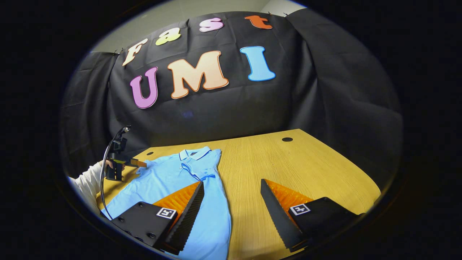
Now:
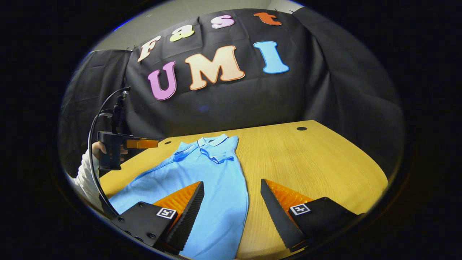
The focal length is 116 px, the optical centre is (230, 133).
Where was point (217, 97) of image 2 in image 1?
[199, 106]
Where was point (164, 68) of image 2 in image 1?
[146, 74]
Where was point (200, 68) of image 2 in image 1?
[182, 75]
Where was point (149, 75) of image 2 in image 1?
[131, 81]
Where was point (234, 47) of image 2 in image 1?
[219, 52]
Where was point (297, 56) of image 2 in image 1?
[284, 62]
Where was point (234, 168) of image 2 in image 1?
[215, 185]
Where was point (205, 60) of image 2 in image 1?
[188, 66]
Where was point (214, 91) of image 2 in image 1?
[196, 100]
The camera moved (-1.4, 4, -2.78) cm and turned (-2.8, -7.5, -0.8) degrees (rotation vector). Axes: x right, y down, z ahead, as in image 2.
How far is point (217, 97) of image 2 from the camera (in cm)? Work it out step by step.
In image 1: (199, 106)
Lens distortion: too large to triangulate
Depth ≈ 68.2 cm
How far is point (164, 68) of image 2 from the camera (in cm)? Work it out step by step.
In image 1: (146, 74)
Lens distortion: too large to triangulate
Depth ≈ 61.1 cm
